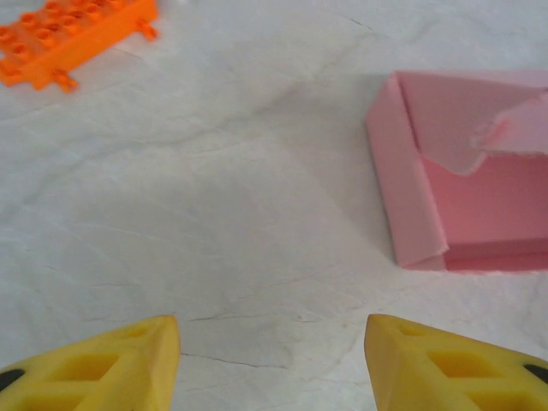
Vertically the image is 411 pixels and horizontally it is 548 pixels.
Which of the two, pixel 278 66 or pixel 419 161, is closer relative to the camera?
pixel 419 161

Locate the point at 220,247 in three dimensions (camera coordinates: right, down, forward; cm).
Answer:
(-2.7, 2.3, 18.8)

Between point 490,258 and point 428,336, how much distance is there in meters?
0.156

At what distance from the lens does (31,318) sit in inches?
6.51

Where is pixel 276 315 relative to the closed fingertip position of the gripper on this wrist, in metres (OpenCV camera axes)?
(0.003, 0.023, 0.087)

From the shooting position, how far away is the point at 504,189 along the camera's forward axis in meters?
0.222

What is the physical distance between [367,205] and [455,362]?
14.1cm

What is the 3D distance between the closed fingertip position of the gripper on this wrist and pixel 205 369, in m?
0.093

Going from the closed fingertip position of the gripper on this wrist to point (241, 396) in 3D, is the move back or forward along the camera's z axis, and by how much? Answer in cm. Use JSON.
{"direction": "forward", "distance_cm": 7.2}

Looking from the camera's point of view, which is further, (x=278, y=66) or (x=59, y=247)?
(x=278, y=66)

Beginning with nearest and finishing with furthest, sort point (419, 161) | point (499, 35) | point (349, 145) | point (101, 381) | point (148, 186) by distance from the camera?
point (101, 381) → point (419, 161) → point (148, 186) → point (349, 145) → point (499, 35)

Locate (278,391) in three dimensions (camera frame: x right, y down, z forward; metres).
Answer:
(0.005, 0.093, 0.167)

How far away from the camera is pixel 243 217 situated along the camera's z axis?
0.195 m

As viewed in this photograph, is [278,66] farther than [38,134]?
Yes

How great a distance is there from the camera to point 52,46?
19.6 cm

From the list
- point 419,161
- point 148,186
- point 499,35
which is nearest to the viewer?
point 419,161

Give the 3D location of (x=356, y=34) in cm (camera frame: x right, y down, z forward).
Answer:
(6.6, -13.0, 25.2)

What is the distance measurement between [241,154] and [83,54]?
0.120m

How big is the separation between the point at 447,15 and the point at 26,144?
0.320 m

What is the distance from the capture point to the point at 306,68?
0.774ft

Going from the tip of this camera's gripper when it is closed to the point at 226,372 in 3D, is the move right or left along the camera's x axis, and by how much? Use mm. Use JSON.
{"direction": "left", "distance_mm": 22}

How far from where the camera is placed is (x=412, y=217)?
0.575 ft

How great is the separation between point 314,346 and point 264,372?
1.16 inches

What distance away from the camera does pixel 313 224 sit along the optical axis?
19.9cm

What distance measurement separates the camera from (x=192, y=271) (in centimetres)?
18.2

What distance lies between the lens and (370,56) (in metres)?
0.246

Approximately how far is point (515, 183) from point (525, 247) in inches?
1.75
